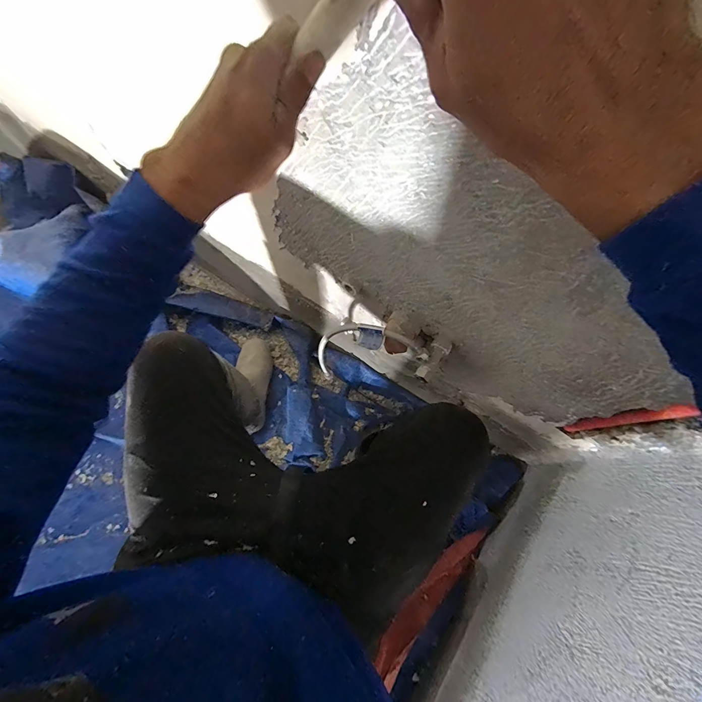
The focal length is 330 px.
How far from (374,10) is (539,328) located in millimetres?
388

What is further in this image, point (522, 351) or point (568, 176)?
point (522, 351)

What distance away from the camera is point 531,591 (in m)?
0.606

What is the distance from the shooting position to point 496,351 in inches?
22.16

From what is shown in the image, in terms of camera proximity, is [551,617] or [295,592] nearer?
[295,592]

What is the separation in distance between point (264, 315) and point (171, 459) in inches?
24.87

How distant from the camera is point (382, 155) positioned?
1.225 ft

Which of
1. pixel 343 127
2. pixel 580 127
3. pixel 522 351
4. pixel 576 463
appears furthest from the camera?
pixel 576 463

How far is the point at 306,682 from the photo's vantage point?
0.378 m

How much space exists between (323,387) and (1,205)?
1.309 metres

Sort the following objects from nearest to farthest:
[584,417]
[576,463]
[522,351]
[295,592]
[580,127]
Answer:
1. [580,127]
2. [295,592]
3. [522,351]
4. [584,417]
5. [576,463]

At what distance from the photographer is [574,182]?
14.0 centimetres

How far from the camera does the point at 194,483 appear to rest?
502mm

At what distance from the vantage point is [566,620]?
508 mm

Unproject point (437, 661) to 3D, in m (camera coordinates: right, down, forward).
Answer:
(0.192, 0.686, 0.739)

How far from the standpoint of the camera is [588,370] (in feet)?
1.549

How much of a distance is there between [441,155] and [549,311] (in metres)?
0.233

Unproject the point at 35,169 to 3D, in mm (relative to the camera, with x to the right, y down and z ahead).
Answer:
(-1061, -610, 1125)

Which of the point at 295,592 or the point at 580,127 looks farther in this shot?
the point at 295,592

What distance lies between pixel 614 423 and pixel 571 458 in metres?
0.228

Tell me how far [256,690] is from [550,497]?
2.078ft

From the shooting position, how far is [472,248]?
0.410m

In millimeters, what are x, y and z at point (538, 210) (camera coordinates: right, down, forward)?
(181, -136, 323)
